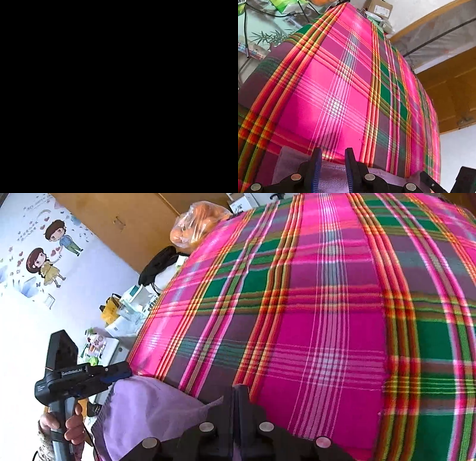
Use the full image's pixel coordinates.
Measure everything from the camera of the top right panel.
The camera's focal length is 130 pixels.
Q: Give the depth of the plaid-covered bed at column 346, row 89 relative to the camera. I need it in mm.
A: The depth is 196 millimetres.
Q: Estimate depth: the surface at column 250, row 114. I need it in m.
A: Somewhere near 0.092 metres.
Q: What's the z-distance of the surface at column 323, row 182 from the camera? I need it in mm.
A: Around 110 millimetres.
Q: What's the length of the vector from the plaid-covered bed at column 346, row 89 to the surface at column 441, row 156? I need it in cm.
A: ~153.7 centimetres
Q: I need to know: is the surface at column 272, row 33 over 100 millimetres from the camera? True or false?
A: True.
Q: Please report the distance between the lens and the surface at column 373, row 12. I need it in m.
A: About 0.970 metres from the camera.
